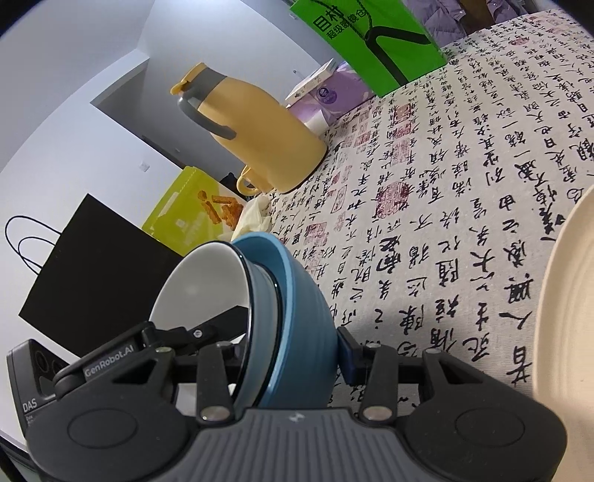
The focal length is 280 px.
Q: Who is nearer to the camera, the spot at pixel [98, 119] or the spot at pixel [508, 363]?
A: The closer one is the spot at pixel [508, 363].
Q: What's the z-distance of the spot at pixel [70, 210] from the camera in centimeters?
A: 184.0 cm.
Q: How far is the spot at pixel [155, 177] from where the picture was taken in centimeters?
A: Its depth is about 244.4 cm.
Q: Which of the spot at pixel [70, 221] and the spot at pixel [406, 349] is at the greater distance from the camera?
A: the spot at pixel [70, 221]
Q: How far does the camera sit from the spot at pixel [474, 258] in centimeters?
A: Looks like 18.0 cm.
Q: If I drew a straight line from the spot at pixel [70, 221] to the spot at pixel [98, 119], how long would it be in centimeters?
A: Just about 282.6 cm.
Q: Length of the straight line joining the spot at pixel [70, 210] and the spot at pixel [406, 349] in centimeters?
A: About 277.5 cm.
